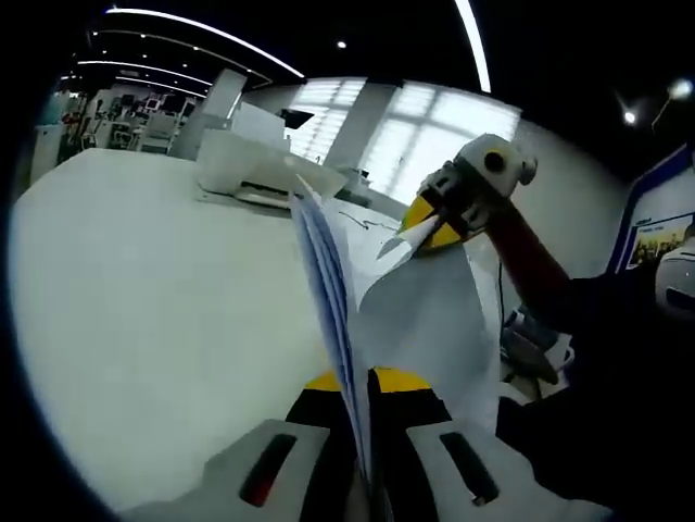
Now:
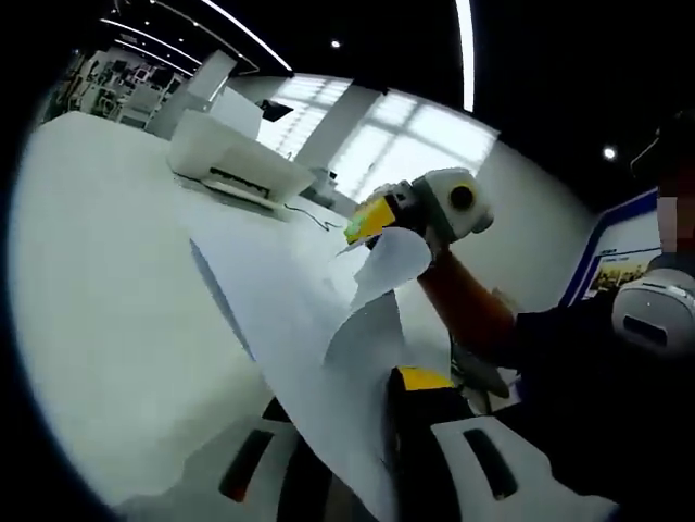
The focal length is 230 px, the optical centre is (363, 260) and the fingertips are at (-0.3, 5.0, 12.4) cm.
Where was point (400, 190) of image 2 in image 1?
[443, 174]
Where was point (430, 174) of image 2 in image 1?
[464, 149]
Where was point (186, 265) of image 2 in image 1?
[223, 276]
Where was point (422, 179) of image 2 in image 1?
[460, 156]
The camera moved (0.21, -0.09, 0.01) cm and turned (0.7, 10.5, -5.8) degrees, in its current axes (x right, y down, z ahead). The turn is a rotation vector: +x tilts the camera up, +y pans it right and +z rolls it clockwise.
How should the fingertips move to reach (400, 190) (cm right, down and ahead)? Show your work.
In image 1: (443, 174)
Lens distortion: small
Corrected for the turn = (443, 174) rotated by (-0.7, -10.5, 5.8) degrees = (406, 187)
Disparity in x = 406 - 400 = 6 px, too small to triangulate
Estimated depth ≈ 20.9 cm
Right of the camera ≈ 3.5 cm
Down from the camera ≈ -6.6 cm
From the fingertips = (right, down, depth) - fingertips = (3.5, -6.6, 20.9) - (-0.3, 5.0, 12.4) = (3.8, -11.6, 8.5) cm
If I closed now, would that point be between the fingertips? no
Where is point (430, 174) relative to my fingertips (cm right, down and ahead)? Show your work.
In image 1: (464, 149)
Lens distortion: too large to triangulate
Estimated depth ≈ 21.6 cm
Right of the camera ≈ 6.9 cm
Down from the camera ≈ -8.8 cm
From the fingertips = (right, down, depth) - fingertips = (6.9, -8.8, 21.6) - (-0.3, 5.0, 12.4) = (7.2, -13.8, 9.2) cm
If I closed now, would that point be between the fingertips? no
